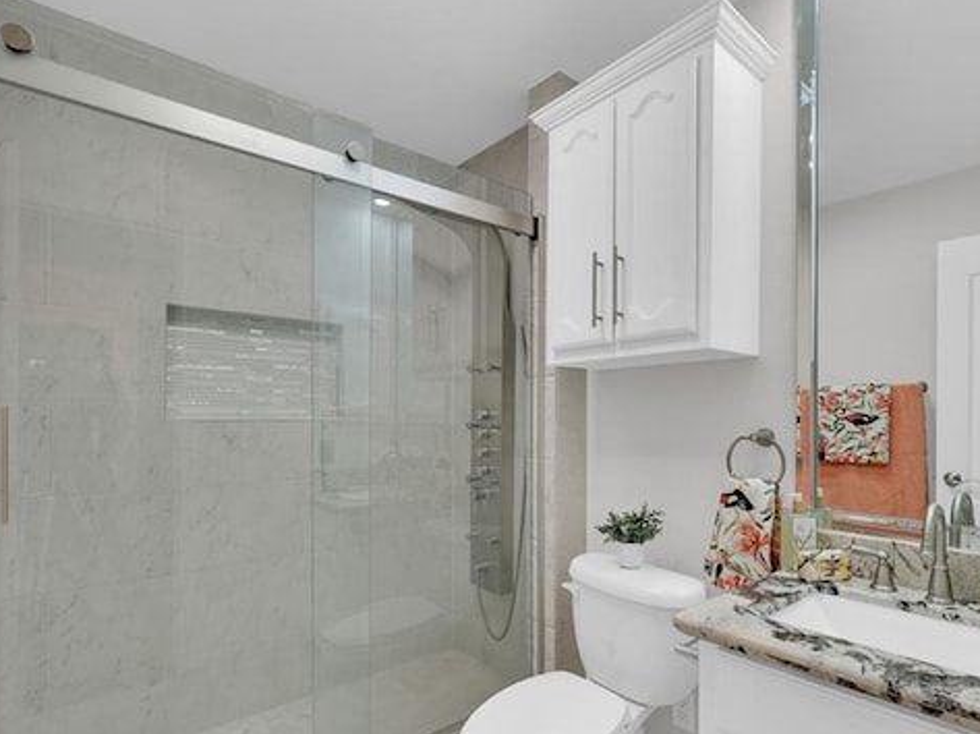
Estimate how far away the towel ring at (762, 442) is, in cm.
152.8
